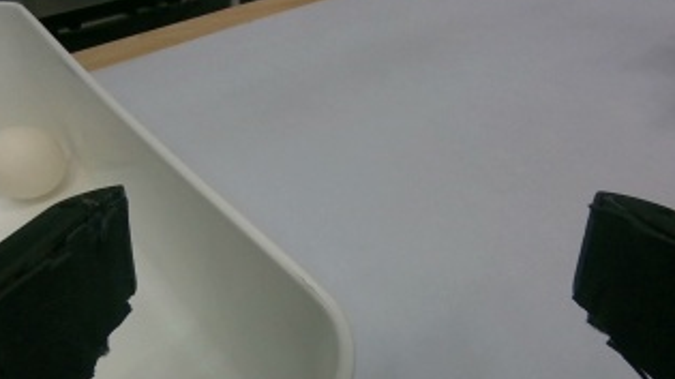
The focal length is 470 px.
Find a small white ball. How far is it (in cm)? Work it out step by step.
Location: (24, 161)
Edges: (8, 129), (42, 198)
Apparent size = √((42 - 8)² + (198 - 129)²) = 77 px
Actual size ≈ 4.2 cm
Distance = focal length × actual size / apparent size = 470 × 4.2 / 77 = 25.6 cm
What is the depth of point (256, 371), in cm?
16.2
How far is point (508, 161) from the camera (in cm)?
29.0
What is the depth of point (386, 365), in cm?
18.7
